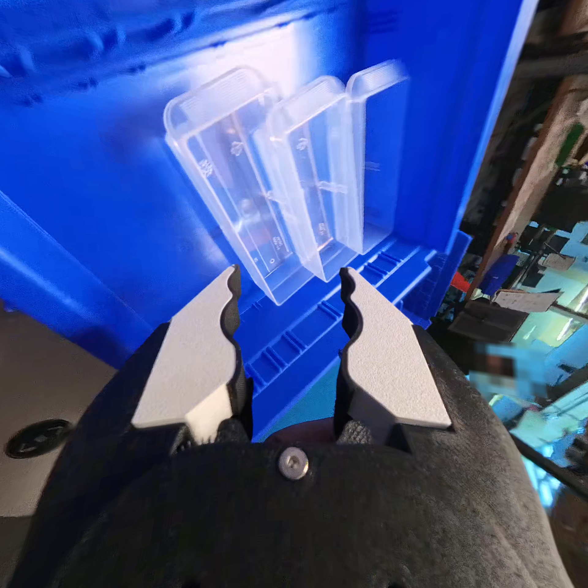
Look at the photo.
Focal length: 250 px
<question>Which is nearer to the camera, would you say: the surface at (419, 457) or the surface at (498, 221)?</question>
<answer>The surface at (419, 457).</answer>
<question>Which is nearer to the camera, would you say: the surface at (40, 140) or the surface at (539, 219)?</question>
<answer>The surface at (40, 140).</answer>
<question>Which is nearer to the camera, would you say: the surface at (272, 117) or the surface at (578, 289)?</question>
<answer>The surface at (272, 117).</answer>
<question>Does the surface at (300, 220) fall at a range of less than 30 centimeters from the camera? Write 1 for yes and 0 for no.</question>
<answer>1</answer>
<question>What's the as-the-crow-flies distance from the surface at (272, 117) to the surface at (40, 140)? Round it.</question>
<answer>11 centimeters.</answer>
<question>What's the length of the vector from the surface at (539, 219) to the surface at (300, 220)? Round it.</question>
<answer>401 centimeters.</answer>
